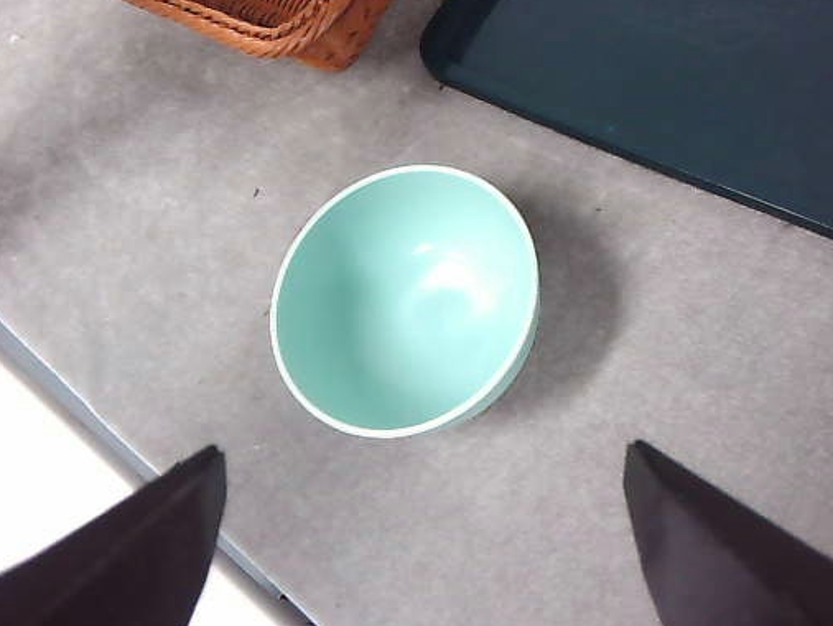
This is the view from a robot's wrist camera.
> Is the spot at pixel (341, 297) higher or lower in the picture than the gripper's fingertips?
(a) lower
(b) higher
b
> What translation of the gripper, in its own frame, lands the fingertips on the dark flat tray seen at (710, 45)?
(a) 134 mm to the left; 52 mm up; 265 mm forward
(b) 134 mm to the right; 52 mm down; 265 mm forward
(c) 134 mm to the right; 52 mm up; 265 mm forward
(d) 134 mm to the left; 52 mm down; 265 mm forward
c
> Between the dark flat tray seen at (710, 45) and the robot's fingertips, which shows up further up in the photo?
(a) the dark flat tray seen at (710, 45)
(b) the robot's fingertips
a
